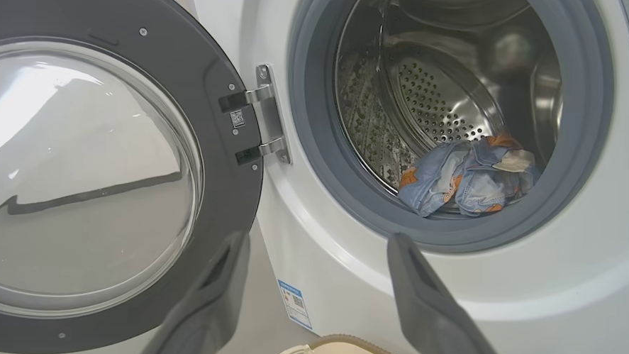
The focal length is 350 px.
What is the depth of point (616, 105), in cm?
24.2
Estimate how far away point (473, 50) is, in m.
0.603
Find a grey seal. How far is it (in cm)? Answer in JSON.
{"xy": [589, 108], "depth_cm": 25.1}
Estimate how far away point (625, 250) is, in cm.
27.5
